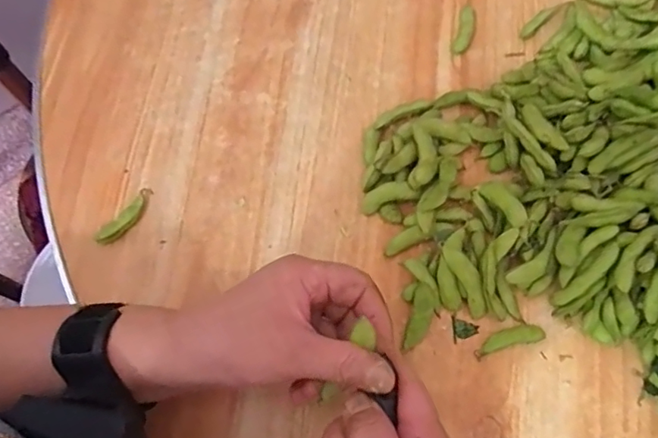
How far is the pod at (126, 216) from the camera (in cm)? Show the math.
Edge pixels: (97, 242), (152, 191)
True size ≈ 5.6 cm
Size in pixels = √((152 − 97)² + (242 − 191)²) = 75 px
Focal length ≈ 530 px
Distance = focal length × true size ÷ size in pixels = 530 × 5.6 ÷ 75 = 39.6 cm
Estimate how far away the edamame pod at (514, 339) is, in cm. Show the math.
Edge pixels: (476, 352), (545, 333)
True size ≈ 4.9 cm
Size in pixels = √((545 − 476)² + (352 − 333)²) = 72 px
Distance = focal length × true size ÷ size in pixels = 530 × 4.9 ÷ 72 = 36.1 cm
